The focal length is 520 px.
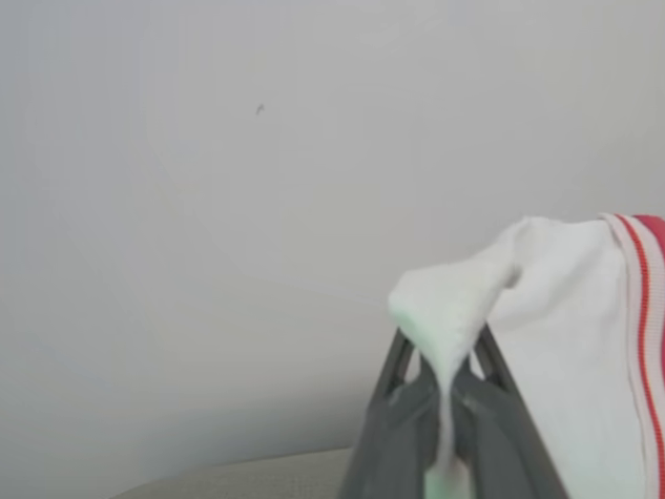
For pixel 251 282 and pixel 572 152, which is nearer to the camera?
pixel 572 152

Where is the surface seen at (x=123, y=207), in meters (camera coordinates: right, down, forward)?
(-0.177, -0.037, 0.494)

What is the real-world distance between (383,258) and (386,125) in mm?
140

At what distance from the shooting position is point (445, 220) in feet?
1.563

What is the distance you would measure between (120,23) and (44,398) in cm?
42.8

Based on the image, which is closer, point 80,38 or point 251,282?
point 80,38

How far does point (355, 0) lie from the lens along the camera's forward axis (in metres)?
0.371

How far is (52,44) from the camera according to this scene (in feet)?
1.285

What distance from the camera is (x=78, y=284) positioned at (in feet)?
1.823

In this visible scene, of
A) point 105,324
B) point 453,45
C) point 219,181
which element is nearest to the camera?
point 453,45

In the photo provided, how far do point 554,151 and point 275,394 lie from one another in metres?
0.429

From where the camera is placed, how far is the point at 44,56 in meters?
0.397

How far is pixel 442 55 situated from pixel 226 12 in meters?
0.158

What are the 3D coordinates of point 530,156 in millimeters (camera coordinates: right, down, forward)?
(173, -83, 430)

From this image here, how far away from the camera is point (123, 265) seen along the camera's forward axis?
53.8 cm

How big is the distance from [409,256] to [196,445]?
1.297 feet

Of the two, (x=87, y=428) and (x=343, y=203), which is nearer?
(x=343, y=203)

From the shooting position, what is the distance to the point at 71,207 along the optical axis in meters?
0.495

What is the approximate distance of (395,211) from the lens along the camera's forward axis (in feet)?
1.560

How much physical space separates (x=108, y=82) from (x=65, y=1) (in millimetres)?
59

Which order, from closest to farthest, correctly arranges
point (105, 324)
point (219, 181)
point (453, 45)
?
point (453, 45) → point (219, 181) → point (105, 324)

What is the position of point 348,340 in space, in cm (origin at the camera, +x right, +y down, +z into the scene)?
(1.9, 10.1, 58.4)

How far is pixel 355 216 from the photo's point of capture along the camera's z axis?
1.586 feet
